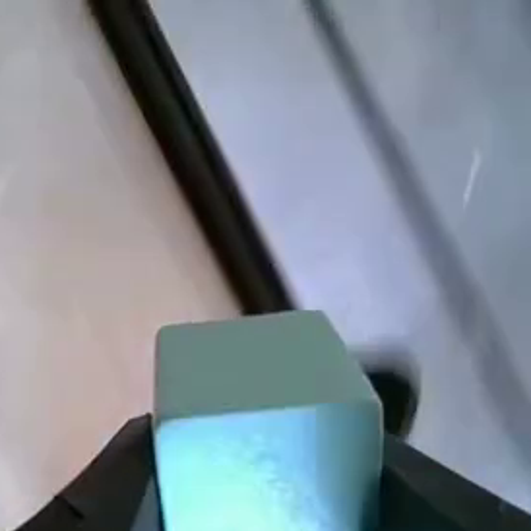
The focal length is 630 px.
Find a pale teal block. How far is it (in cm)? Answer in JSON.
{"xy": [266, 409], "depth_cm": 8.2}
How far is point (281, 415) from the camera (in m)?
0.082
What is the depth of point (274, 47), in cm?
38.3
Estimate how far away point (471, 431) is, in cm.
42.6
